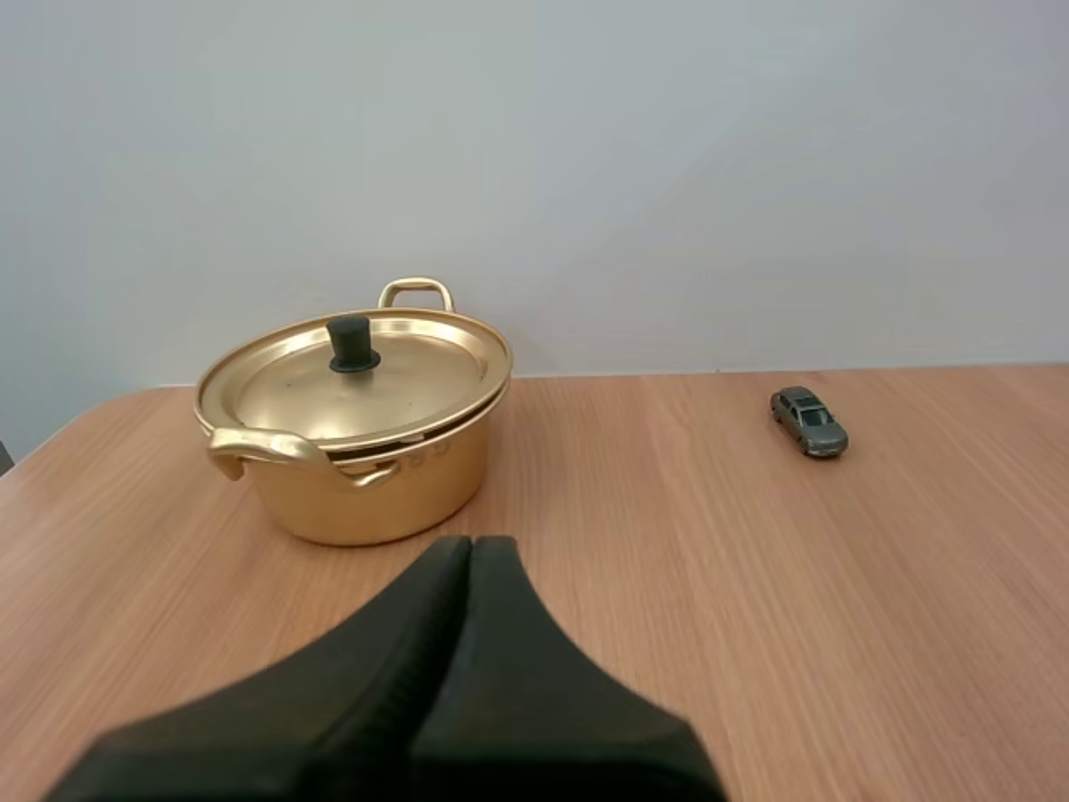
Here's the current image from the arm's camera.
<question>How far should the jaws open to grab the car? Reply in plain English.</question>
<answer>A grasp on the car requires a jaw opening of about 1.1 inches.</answer>
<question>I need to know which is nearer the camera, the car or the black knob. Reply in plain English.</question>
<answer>When the car and the black knob are compared by distance to the camera, the closer is the black knob.</answer>
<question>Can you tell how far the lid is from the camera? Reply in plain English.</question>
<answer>The lid appears at a camera distance of 13.7 inches.</answer>
